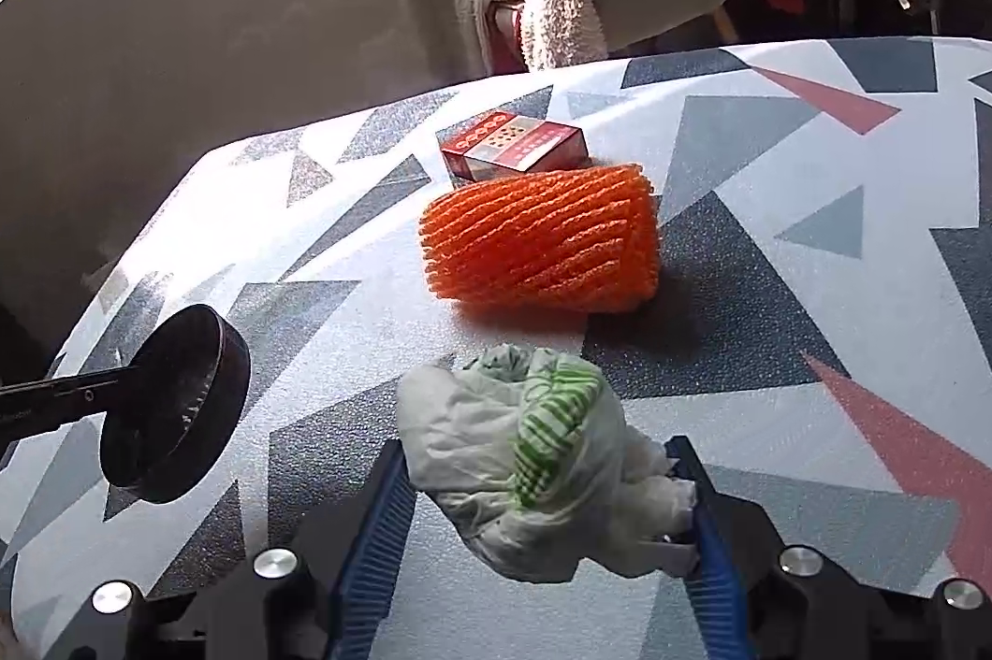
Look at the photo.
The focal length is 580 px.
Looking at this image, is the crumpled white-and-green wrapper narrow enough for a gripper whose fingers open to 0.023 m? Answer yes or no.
no
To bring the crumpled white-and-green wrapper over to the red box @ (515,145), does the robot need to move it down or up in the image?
up
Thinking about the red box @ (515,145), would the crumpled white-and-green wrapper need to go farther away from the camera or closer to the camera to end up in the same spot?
farther
